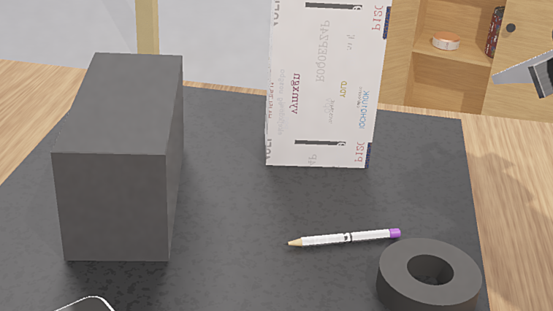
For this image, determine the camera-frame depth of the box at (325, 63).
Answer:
~56.6 cm
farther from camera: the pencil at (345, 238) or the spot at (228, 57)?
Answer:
the spot at (228, 57)
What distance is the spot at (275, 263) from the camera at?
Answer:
~50.3 cm
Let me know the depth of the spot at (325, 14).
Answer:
~54.5 cm
